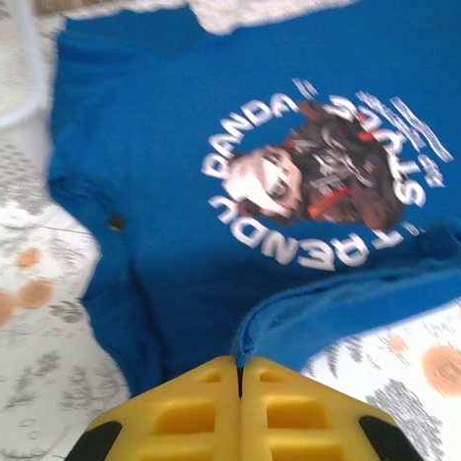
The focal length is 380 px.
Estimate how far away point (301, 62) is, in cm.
47.1
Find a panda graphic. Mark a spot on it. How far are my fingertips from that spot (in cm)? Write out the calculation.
Where the fingertips would meet: pixel (240, 375), depth ≈ 9.4 cm
Panda graphic: pixel (329, 174), depth ≈ 38.9 cm
Forward = object depth − fingertip depth = 38.9 − 9.4 = 29.5 cm
Right of the fingertips ≈ 9.6 cm
Down from the fingertips ≈ -9.7 cm
Straight-line distance = √(forward² + right² + down²) = √(29.5² + 9.6² + (-9.7)²) = 32.5 cm
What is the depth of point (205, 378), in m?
0.080
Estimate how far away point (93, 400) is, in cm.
29.7
